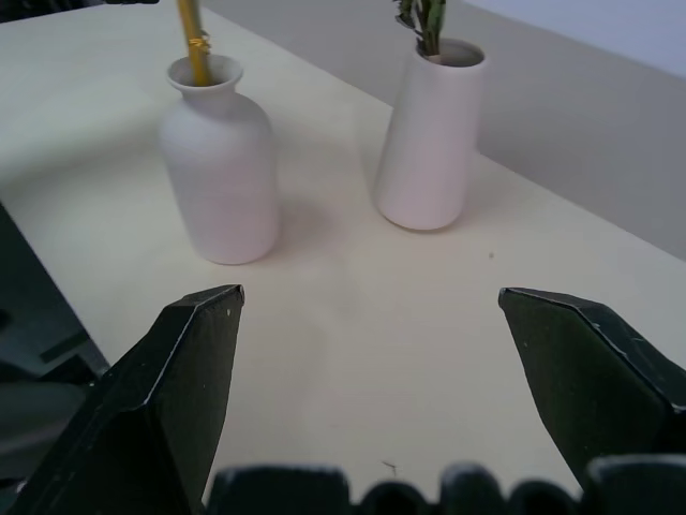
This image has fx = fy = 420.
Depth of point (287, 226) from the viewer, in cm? The camera sees point (287, 226) at a depth of 37.0 cm.
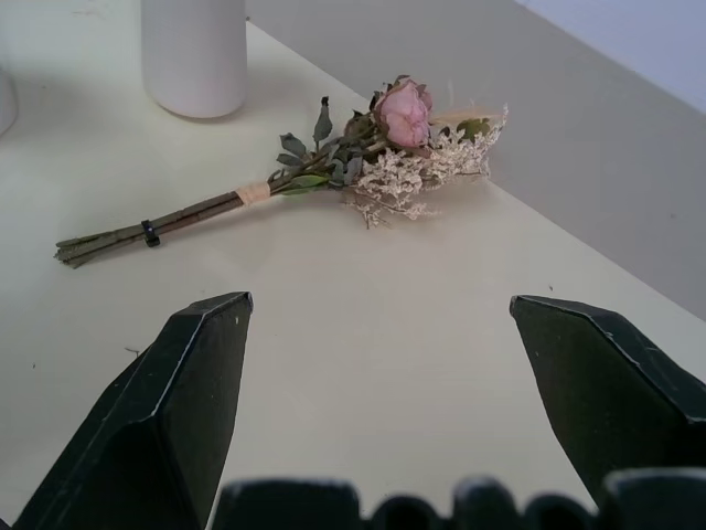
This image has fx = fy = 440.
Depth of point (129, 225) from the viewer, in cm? The camera sees point (129, 225) at a depth of 28.7 cm.
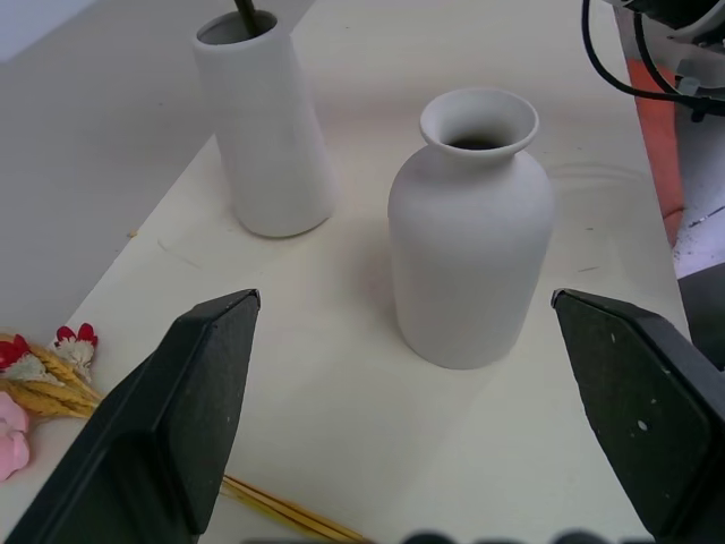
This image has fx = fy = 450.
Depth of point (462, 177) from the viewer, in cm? The camera sees point (462, 177) at a depth of 17.2 cm.
